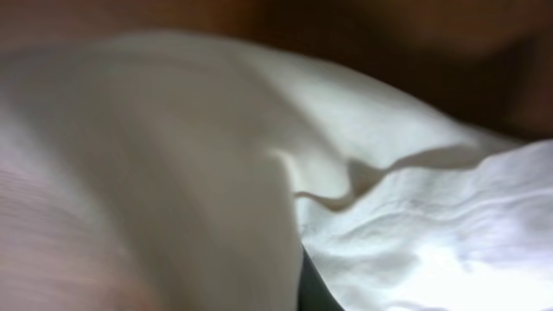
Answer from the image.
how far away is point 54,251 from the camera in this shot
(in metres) around 0.163 m
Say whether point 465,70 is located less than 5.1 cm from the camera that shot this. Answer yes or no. no
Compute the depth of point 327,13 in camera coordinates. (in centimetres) around 10.9 cm
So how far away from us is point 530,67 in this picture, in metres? around 0.120 m
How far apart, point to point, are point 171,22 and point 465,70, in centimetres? around 12.4 cm
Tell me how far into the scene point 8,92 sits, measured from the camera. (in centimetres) around 12.1 cm
